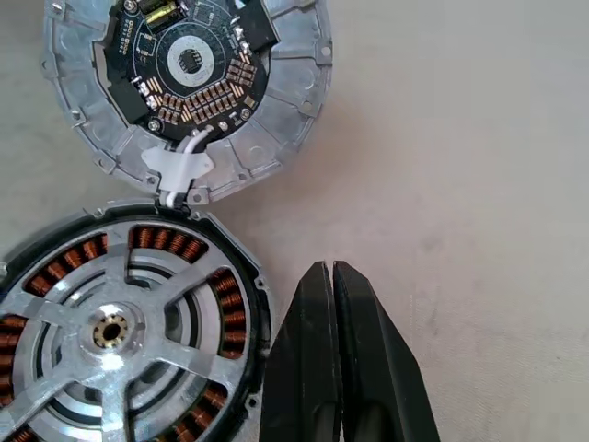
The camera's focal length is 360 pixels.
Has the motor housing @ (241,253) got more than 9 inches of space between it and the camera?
No
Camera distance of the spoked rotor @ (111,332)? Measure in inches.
4 inches
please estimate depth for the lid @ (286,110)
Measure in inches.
5 inches
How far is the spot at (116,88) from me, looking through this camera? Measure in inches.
5 inches
